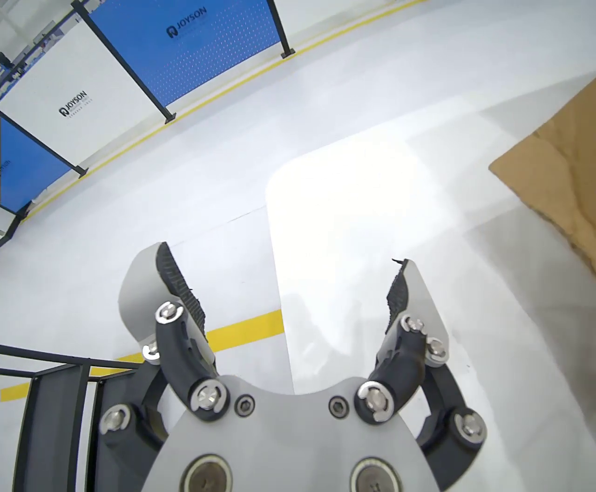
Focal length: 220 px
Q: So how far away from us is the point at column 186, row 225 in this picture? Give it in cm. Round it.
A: Depth: 142 cm.
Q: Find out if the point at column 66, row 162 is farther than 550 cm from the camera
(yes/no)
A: no
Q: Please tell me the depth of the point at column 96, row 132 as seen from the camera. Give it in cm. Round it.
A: The camera is 238 cm from the point at column 96, row 132.
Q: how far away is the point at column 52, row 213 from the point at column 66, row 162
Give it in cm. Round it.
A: roughly 67 cm
